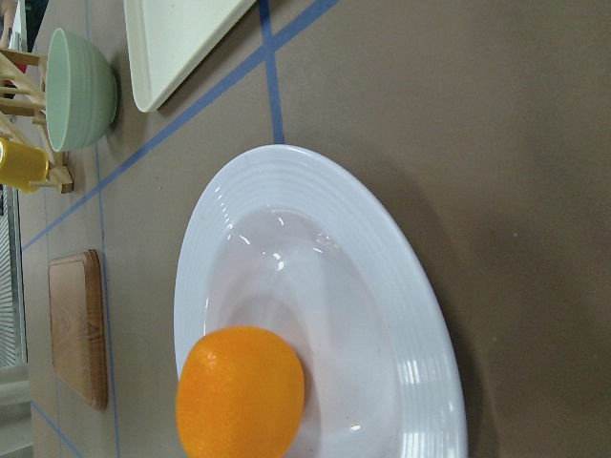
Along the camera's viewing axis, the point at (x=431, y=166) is 18.6 cm out.
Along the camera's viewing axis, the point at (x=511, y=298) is 16.2 cm out.
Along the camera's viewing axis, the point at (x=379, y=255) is 16.6 cm out.
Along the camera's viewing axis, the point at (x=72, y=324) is 66.5 cm out.
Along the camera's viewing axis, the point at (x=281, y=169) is 21.2 cm out.
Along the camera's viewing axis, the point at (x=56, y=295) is 74.6 cm out.
